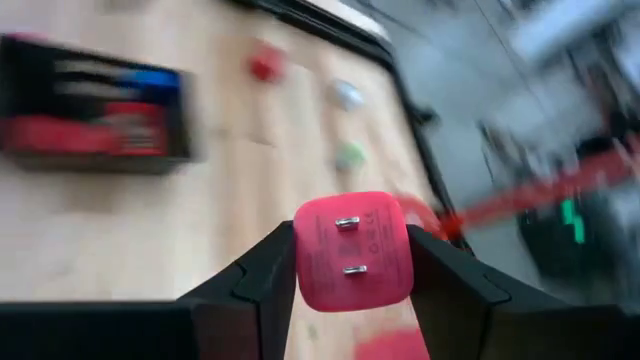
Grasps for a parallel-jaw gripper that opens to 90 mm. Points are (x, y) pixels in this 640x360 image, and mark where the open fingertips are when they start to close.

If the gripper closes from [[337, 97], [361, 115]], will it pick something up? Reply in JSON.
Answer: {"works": false, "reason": "finger_hits_object"}

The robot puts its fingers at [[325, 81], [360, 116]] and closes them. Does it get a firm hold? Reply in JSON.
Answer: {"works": true}

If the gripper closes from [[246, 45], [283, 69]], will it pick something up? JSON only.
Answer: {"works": true}

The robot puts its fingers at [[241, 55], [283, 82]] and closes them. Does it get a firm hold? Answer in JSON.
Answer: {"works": true}

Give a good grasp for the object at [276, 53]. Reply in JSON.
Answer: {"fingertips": [[244, 54], [281, 76]]}

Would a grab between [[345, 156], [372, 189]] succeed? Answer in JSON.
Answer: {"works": false, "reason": "finger_hits_object"}

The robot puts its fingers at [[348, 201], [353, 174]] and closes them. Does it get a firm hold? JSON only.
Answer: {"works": false, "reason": "misses"}

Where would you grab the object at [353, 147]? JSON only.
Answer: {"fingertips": [[335, 144], [351, 175]]}

